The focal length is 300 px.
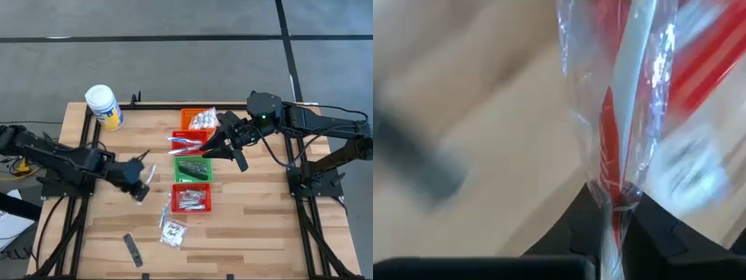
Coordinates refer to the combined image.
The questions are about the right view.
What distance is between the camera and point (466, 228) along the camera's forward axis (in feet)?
0.72

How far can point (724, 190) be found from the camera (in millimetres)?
330

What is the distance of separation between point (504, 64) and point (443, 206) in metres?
0.11

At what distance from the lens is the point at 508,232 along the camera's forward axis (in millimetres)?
231

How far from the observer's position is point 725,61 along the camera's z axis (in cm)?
23.4

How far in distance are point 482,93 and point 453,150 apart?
0.04 metres

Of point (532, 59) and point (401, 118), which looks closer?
point (401, 118)

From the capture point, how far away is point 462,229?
217mm

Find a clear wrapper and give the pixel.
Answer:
[620, 95]

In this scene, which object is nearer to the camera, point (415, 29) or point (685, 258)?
point (685, 258)

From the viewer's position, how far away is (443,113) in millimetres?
202

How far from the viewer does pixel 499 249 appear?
23.1cm

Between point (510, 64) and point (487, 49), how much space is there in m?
0.02

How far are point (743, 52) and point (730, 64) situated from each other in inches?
0.67

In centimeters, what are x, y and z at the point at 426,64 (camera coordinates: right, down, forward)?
(-8.3, -4.7, 19.4)

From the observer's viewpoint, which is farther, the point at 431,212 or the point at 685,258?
the point at 431,212

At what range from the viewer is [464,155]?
21.1cm

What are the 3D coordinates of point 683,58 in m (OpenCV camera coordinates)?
(0.109, -0.072, 0.256)
